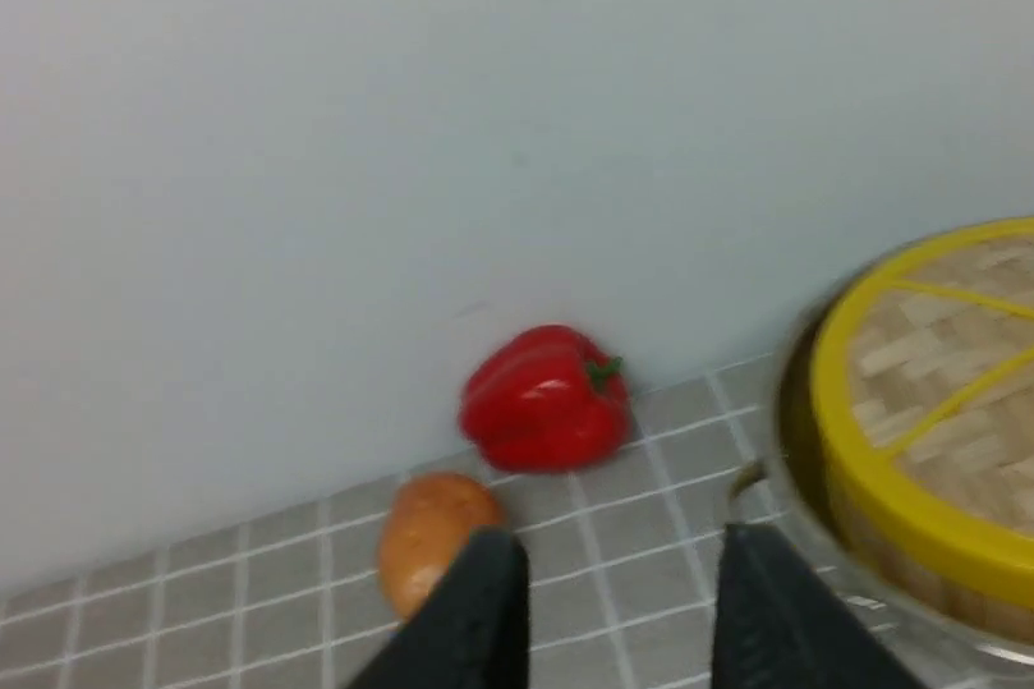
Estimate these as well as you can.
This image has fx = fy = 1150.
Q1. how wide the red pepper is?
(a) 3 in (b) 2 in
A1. (a)

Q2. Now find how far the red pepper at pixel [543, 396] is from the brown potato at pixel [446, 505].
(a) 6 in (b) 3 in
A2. (b)

